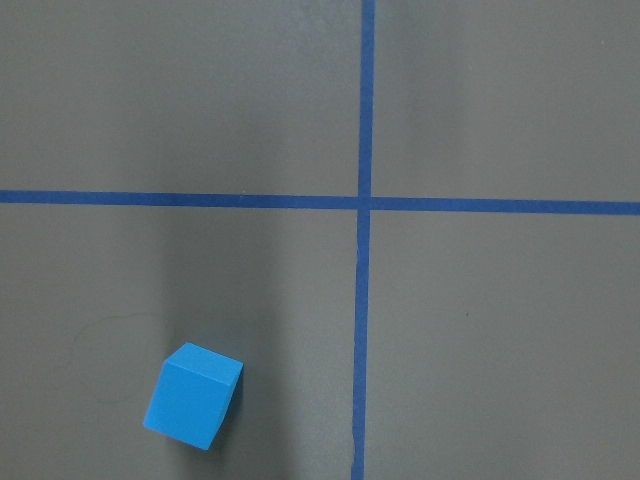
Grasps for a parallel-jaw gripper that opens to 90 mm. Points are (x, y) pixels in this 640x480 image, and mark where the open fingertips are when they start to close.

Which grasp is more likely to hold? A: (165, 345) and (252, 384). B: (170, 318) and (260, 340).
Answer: A

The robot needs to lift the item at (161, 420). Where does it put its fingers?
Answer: [[154, 372], [245, 407]]

